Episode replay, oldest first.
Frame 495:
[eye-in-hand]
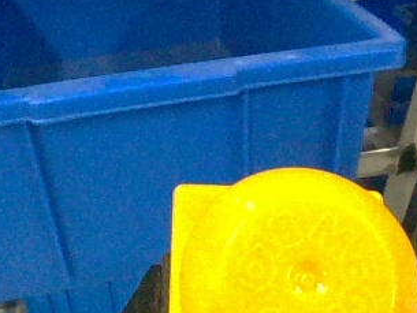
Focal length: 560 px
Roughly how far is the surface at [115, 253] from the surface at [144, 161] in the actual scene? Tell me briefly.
Estimated: 8.4cm.
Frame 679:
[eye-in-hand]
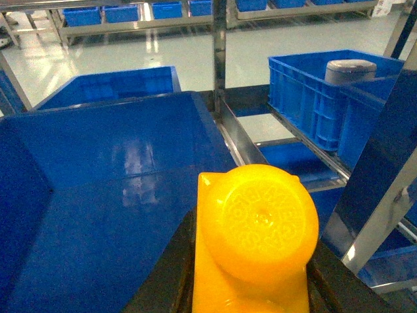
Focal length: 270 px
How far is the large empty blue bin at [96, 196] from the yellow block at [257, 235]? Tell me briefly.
Straight line: 52.5cm.
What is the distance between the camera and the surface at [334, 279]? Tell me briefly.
Roughly 6.3cm from the viewpoint.
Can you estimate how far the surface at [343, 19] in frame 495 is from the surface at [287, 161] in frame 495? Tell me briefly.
That's roughly 11.3cm.
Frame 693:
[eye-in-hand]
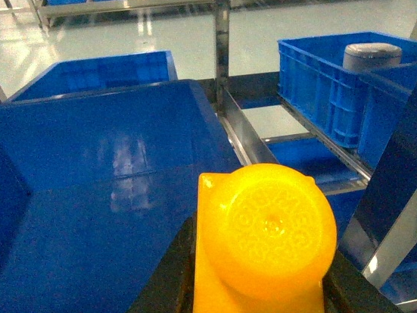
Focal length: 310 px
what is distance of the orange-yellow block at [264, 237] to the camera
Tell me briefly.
Maybe 6.3cm.
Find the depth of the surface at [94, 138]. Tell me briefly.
The depth is 52.7cm.
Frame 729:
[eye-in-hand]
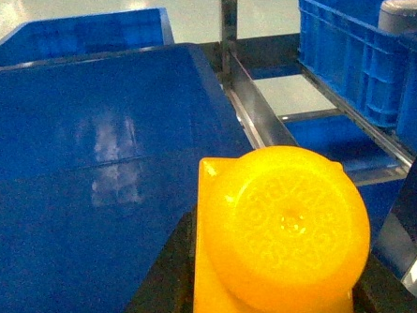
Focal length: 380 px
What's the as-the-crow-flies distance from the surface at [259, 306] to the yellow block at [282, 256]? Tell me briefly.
The distance is about 1.0cm.
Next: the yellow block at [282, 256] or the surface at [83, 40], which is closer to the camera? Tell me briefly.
The yellow block at [282, 256] is the nearer one.
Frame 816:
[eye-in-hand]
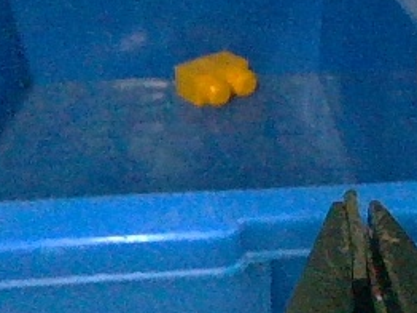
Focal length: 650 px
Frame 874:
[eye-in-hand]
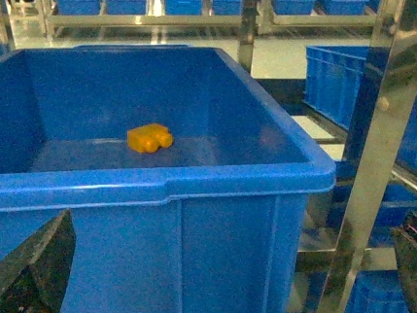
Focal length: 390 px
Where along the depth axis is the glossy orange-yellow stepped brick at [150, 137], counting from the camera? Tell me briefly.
Its depth is about 66.2cm.
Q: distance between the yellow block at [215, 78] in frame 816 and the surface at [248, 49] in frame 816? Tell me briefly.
Around 7.4cm, point to point.
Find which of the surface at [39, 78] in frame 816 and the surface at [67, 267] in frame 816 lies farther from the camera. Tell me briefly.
The surface at [39, 78] in frame 816, it's more distant.
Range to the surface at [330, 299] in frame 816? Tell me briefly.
It's roughly 7.8cm from the lens.
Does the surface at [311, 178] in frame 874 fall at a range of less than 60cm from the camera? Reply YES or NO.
YES
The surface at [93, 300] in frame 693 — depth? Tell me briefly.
Approximately 38.6cm.
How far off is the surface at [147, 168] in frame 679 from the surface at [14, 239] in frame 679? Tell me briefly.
Approximately 25.3cm.
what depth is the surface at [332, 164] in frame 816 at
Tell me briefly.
Maybe 52.4cm.
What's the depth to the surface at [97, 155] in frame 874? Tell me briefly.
Close to 66.3cm.
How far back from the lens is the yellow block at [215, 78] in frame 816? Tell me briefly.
Approximately 61.0cm.
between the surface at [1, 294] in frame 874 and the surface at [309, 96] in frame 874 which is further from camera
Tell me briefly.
The farther one is the surface at [309, 96] in frame 874.
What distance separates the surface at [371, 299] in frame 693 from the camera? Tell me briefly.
6.3cm or so.
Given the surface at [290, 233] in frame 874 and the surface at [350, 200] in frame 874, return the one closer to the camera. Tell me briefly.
It's the surface at [290, 233] in frame 874.
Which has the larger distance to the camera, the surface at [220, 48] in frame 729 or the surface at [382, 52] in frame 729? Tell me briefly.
The surface at [220, 48] in frame 729 is more distant.
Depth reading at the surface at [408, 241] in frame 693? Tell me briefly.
23.7cm from the camera.
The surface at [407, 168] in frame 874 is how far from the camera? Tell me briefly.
The camera is 69.8cm from the surface at [407, 168] in frame 874.
